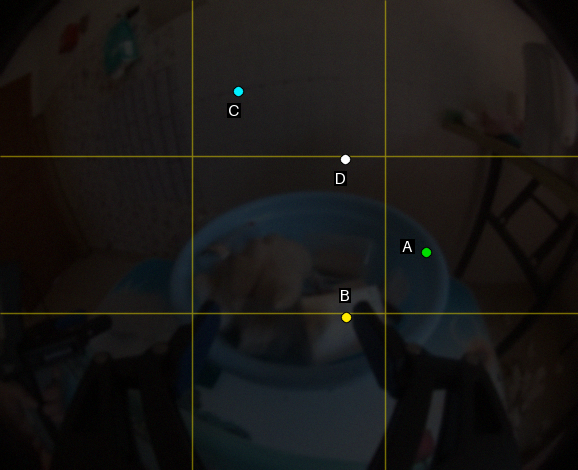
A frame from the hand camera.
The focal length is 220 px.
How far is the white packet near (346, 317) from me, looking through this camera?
~13.7 cm
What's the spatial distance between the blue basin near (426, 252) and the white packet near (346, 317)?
~11.0 cm
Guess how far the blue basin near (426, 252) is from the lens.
~18.1 cm
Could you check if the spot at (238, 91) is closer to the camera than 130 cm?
yes
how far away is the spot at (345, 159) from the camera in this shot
~64.3 cm
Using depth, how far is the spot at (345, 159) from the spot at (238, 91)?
~41.3 cm
